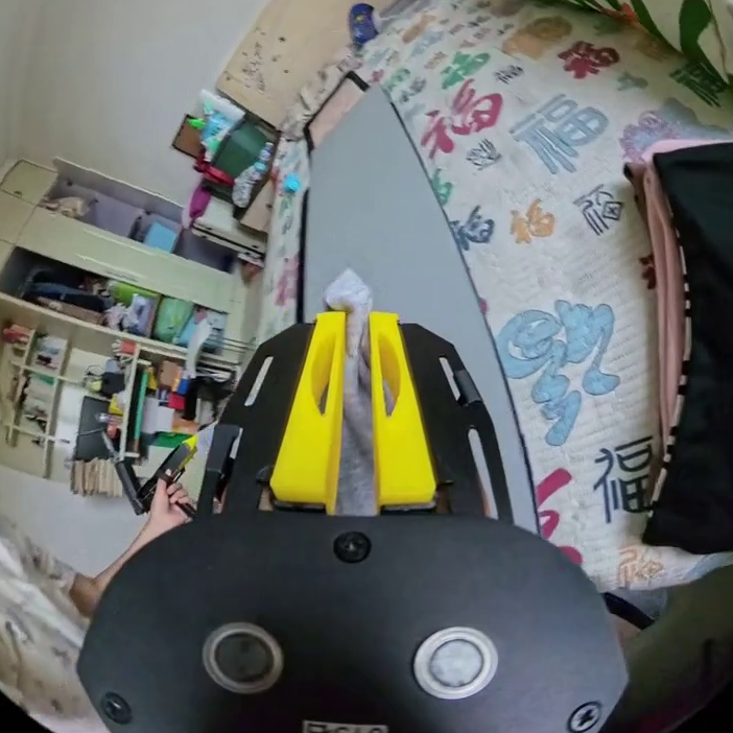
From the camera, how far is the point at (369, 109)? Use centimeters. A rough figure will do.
79
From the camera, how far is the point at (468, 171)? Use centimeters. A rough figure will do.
46
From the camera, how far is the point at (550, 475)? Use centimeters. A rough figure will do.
31
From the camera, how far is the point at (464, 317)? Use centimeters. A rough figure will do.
42
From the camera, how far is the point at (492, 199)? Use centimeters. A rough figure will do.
41
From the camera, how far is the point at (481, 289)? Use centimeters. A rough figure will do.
42
